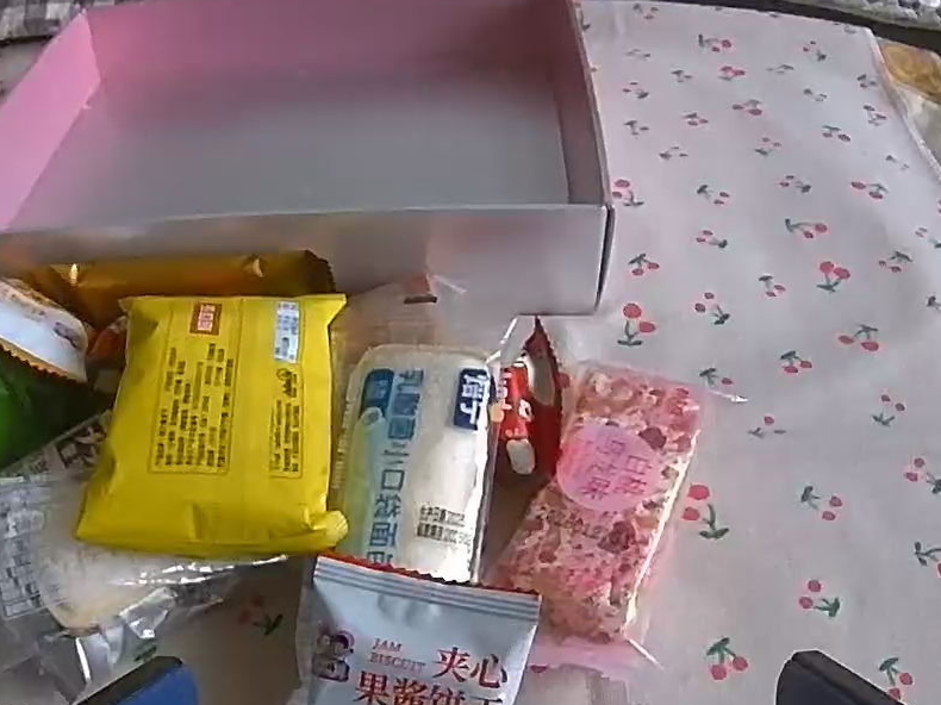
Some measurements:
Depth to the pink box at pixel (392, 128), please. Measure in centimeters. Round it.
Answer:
about 38 centimeters
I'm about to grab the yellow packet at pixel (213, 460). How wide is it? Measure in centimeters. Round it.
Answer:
about 5 centimeters
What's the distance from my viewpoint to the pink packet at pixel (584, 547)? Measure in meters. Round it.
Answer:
about 0.22 meters
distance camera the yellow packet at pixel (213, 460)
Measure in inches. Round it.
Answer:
about 8 inches
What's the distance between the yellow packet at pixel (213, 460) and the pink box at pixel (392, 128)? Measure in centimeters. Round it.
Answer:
about 23 centimeters
